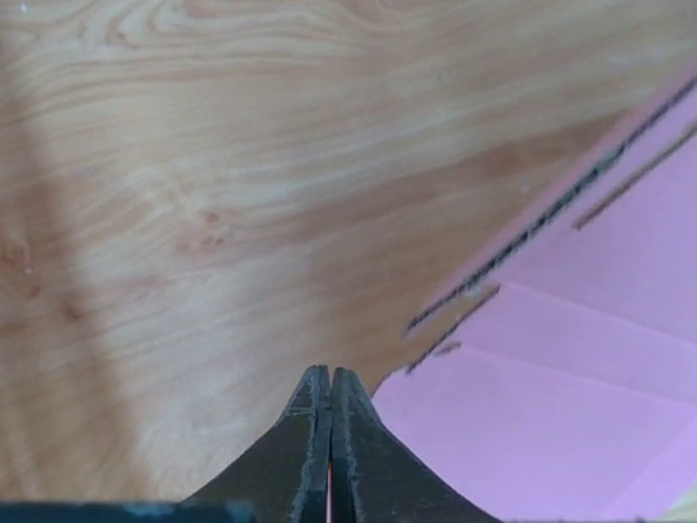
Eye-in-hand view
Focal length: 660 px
Quick one: depth of the surface at x=468, y=496 (cm)? Tell me briefly.
Close to 22.5cm.

Distance of the surface at x=404, y=343 from the lens (cm)? Tell me briefly.
Around 30.7cm.

I'd like the distance from the camera to the surface at x=630, y=14. (in cm) Tell me briefly.
Around 31.8cm.

